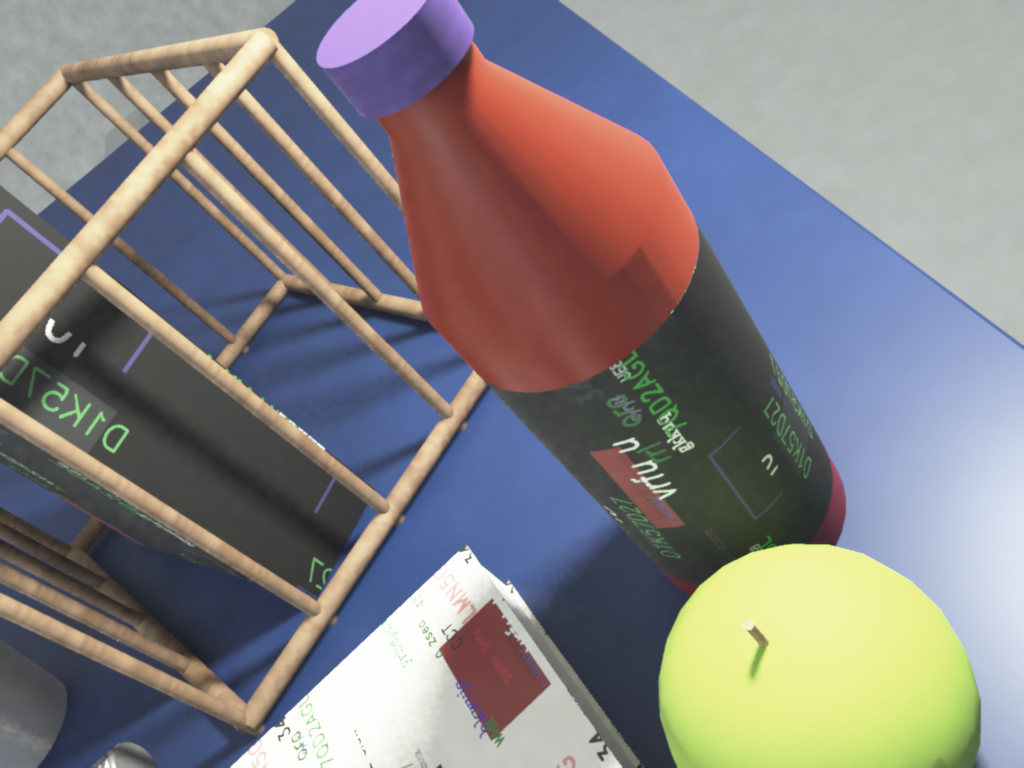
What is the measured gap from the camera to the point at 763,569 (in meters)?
0.23

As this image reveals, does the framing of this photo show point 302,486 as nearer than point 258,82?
Yes

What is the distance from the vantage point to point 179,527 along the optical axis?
33.4 centimetres

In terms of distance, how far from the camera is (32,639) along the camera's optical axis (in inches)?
20.03

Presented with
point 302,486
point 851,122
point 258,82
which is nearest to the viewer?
point 302,486

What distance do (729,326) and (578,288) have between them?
5.2cm

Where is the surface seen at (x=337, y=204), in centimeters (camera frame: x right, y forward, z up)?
(-7.9, 41.4, 8.1)

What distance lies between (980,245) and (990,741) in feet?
4.71

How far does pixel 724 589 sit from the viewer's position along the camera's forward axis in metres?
0.23

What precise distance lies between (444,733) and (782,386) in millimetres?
151

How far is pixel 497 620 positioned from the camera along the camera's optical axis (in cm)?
30.6

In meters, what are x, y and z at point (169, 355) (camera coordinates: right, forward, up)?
(-0.129, 0.346, 0.011)

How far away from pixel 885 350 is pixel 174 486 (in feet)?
0.88

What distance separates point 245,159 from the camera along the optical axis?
1.430ft

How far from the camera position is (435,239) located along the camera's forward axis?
0.20 m

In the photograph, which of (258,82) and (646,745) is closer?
(646,745)

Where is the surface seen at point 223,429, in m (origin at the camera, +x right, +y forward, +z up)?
(-0.115, 0.365, -0.018)

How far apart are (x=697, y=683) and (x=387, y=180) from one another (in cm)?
23.3

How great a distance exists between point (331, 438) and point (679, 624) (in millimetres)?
273

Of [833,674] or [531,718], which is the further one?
[531,718]

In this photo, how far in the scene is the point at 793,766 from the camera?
0.650 feet

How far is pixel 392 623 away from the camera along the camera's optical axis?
1.085 feet

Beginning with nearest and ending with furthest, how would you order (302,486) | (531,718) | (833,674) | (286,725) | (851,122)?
(833,674), (531,718), (286,725), (302,486), (851,122)
